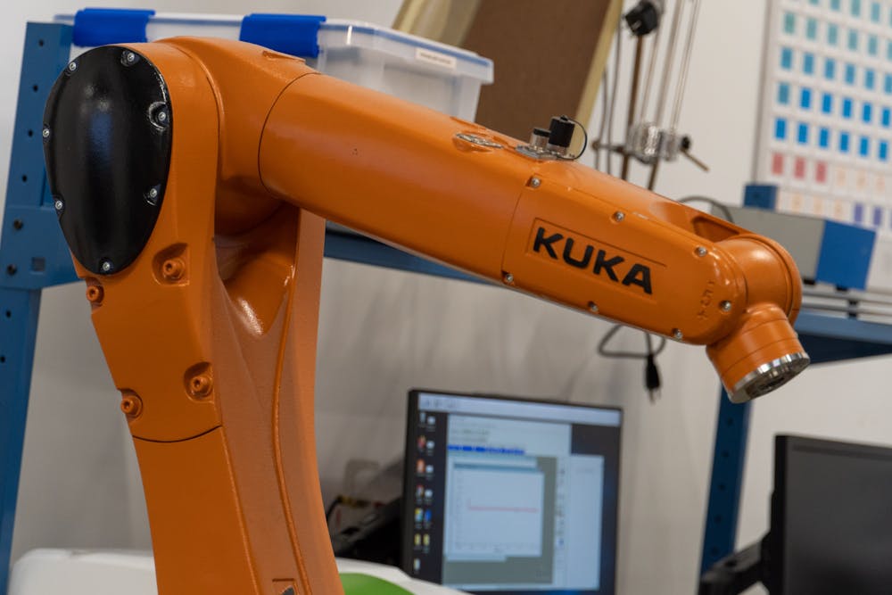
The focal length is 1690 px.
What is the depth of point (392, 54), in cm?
175.2
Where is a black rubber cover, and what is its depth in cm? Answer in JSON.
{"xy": [107, 154], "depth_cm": 122.3}
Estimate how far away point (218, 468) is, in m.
1.226
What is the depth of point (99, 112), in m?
1.226
